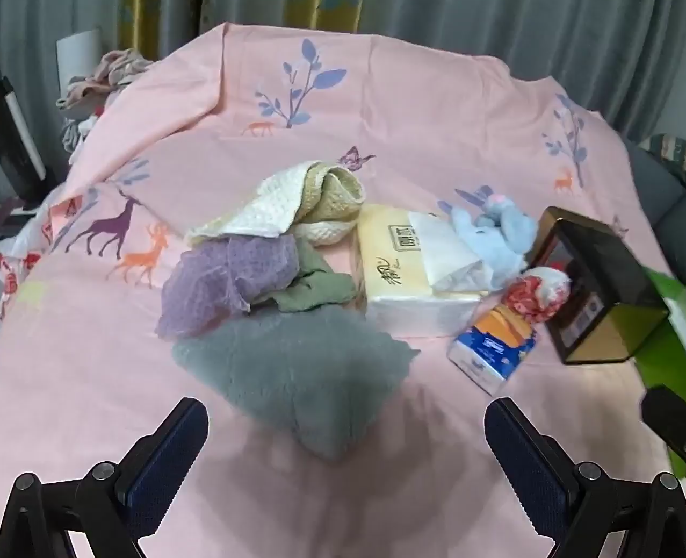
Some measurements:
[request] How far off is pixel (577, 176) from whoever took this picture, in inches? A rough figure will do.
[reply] Pixel (577, 176) sits about 21 inches away.
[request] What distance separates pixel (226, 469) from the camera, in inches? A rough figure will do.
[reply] About 6 inches.
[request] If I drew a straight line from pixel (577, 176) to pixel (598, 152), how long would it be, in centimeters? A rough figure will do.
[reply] Around 11 centimeters.
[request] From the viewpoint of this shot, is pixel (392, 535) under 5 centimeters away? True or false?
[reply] False.
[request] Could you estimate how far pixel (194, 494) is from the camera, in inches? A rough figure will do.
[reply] Approximately 5 inches.
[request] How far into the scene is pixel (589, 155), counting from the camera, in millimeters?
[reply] 515 millimeters, roughly.
